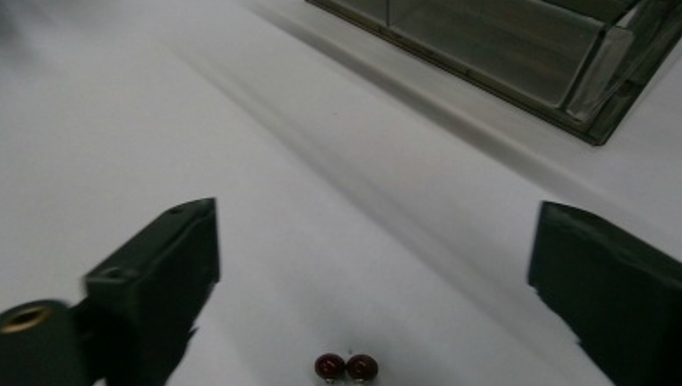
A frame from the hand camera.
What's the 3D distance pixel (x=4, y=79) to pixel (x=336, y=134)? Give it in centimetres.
25.5 cm

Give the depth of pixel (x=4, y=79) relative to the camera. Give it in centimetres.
26.8 cm

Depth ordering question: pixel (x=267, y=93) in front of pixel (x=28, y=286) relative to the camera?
No

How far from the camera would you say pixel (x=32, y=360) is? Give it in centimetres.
4.9 cm

